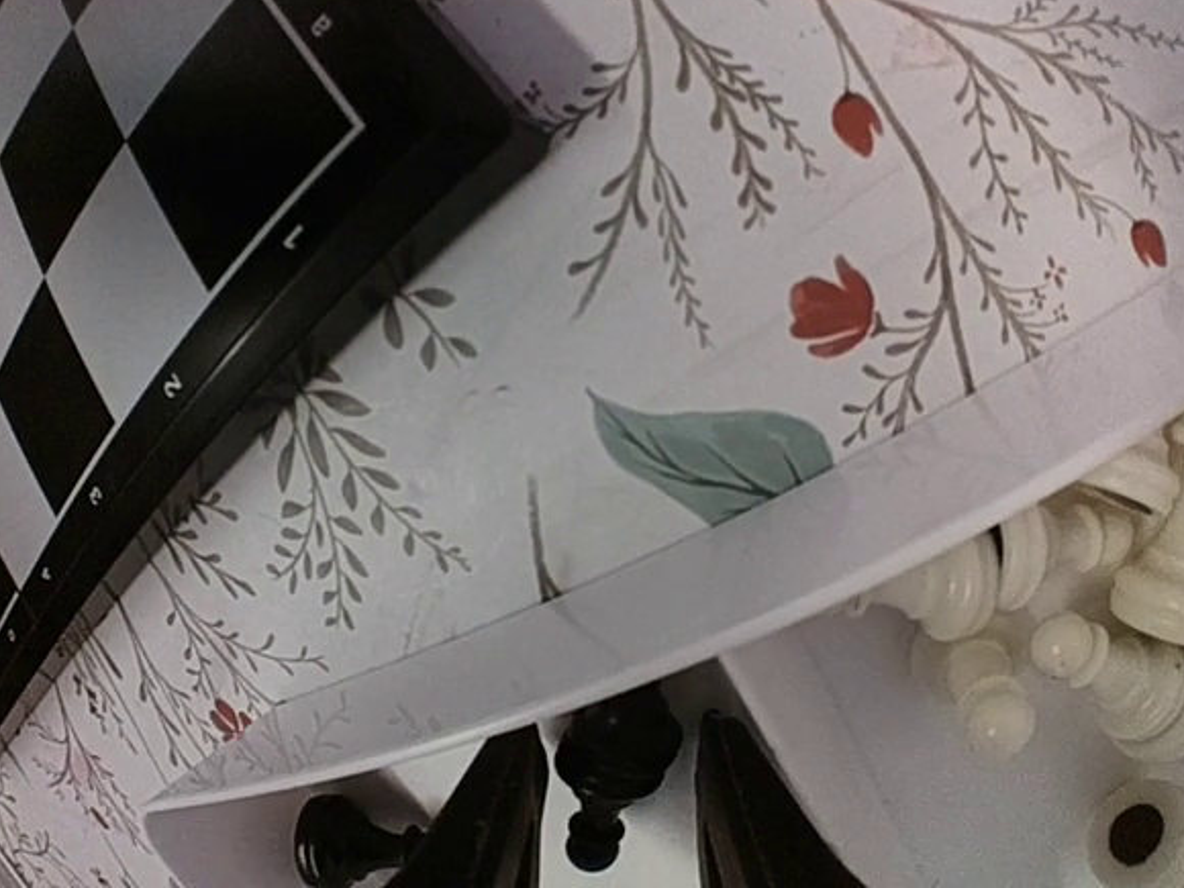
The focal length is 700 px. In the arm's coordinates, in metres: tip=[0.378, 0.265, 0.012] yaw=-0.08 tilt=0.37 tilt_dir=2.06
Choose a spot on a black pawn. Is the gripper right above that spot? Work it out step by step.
Black pawn: pixel (619, 746)
Spot straight below the gripper: (616, 749)
Gap right in the picture ~ 0.001 m
Gap up in the picture ~ 0.002 m
Picture right, in the arm's axes = (cos(yaw), sin(yaw)) = (cos(-0.08), sin(-0.08)) = (0.997, -0.080)
Picture up, in the arm's axes = (-sin(yaw), cos(yaw)) = (0.080, 0.997)
Move = gap right * picture right + gap up * picture up = 0.001 * (0.997, -0.080) + 0.002 * (0.080, 0.997) = (0.001, 0.002) m
Goal = tip + move = (0.378, 0.265) + (0.001, 0.002) = (0.379, 0.267) m
Length of the move = sqrt(0.001**2 + 0.002**2) = 0.002 m
Lined up (within 0.02 m)? 0.002 < 0.02, so yes
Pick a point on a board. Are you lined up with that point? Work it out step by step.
Board: pixel (207, 111)
Spot straight below the gripper: (616, 749)
Gap right in the picture ~ -0.054 m
Gap up in the picture ~ 0.094 m
Picture right, in the arm's axes = (cos(yaw), sin(yaw)) = (cos(-0.08), sin(-0.08)) = (0.997, -0.080)
Picture up, in the arm's axes = (-sin(yaw), cos(yaw)) = (0.080, 0.997)
Move = gap right * picture right + gap up * picture up = -0.054 * (0.997, -0.080) + 0.094 * (0.080, 0.997) = (-0.046, 0.098) m
Goal = tip + move = (0.378, 0.265) + (-0.046, 0.098) = (0.332, 0.363) m
Length of the move = sqrt((-0.046)**2 + 0.098**2) = 0.108 m
Lined up (within 0.02 m)? 0.108 >= 0.02, so no
